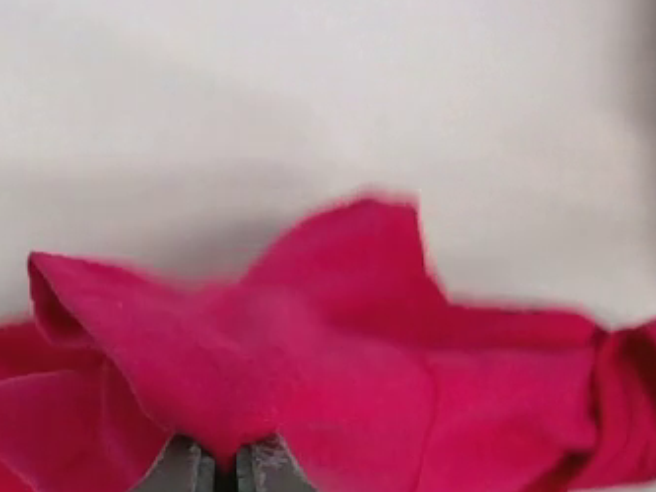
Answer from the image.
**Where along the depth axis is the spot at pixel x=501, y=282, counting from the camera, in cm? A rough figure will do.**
54 cm

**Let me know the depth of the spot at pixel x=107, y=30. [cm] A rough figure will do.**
43 cm

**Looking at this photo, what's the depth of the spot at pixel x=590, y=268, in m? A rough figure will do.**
0.59 m

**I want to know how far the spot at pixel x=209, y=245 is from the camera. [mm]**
429 mm

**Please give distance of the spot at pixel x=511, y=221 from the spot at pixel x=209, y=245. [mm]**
217 mm

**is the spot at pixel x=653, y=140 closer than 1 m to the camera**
yes

